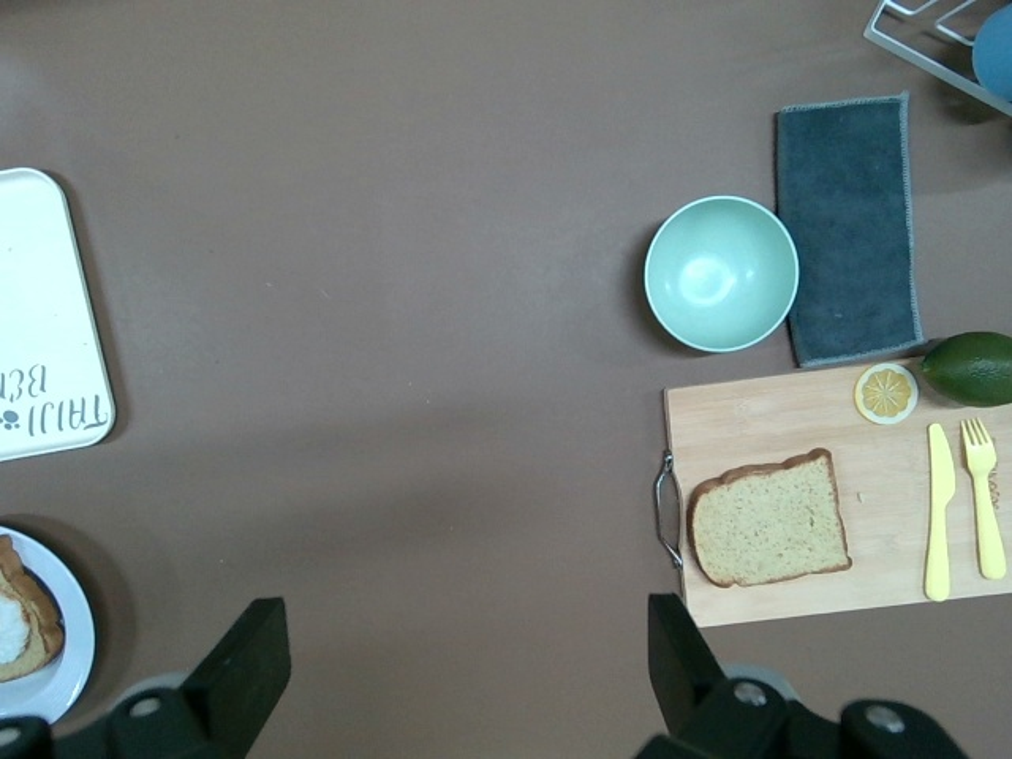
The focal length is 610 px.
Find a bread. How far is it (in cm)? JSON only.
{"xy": [764, 522], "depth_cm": 56.8}
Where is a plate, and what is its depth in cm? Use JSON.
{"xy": [54, 383], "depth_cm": 58.5}
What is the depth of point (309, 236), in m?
0.574
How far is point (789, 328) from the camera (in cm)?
58.1
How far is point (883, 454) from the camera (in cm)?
58.0
